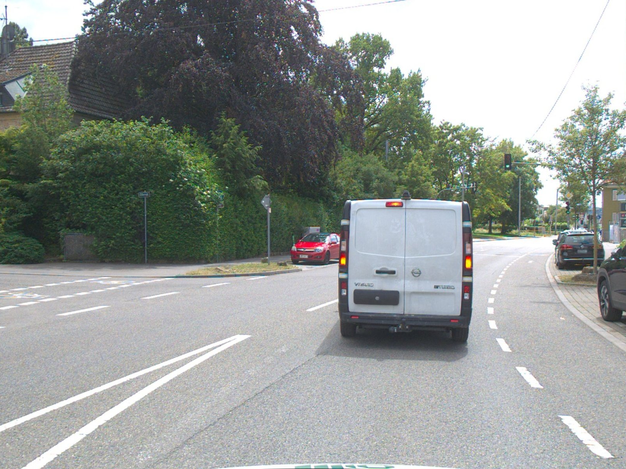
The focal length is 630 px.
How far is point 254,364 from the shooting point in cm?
716

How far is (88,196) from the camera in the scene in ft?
81.9

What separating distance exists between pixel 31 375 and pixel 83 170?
1979cm

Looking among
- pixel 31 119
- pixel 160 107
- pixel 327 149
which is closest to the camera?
pixel 31 119

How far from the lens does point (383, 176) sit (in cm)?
4928

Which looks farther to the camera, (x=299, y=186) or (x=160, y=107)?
(x=299, y=186)

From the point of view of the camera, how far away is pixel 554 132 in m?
20.3

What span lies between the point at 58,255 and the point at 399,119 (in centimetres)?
3964

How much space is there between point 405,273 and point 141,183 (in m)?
19.5

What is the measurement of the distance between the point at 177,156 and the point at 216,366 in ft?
66.0

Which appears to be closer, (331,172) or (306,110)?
(306,110)

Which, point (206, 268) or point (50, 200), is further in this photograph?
point (50, 200)

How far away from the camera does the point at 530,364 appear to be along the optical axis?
24.8 feet

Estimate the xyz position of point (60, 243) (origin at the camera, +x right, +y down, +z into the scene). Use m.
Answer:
(-10.36, 0.36, 25.92)

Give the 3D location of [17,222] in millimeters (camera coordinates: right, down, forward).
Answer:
(-12006, -441, 25605)

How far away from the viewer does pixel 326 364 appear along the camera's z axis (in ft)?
24.3

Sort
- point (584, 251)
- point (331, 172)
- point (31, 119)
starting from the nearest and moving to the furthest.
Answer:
point (584, 251), point (31, 119), point (331, 172)

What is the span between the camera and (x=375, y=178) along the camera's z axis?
48.4 meters

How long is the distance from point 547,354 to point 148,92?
94.4ft

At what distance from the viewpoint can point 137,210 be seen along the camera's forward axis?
25.6 m

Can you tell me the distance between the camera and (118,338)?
9.02 meters

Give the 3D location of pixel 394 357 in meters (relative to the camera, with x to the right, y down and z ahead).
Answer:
(1.02, 1.45, 7.83)

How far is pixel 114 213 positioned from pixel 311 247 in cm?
877
